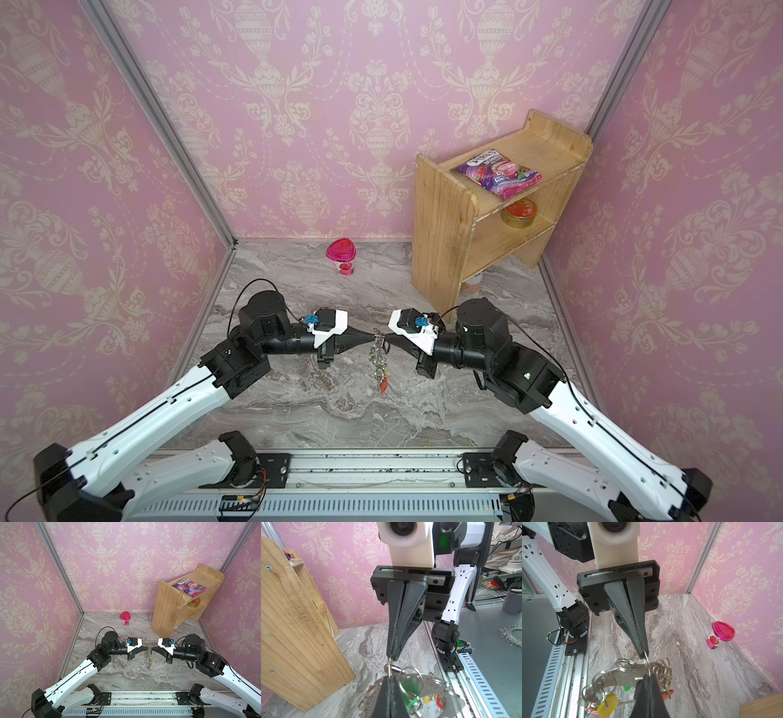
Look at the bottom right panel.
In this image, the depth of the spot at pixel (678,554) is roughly 71.1 cm.
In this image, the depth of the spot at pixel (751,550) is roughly 52.5 cm.
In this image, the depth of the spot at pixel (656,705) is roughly 6.3 cm.
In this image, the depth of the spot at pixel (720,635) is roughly 48.4 cm.
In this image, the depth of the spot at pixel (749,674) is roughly 50.2 cm.
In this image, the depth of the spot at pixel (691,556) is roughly 74.8 cm.
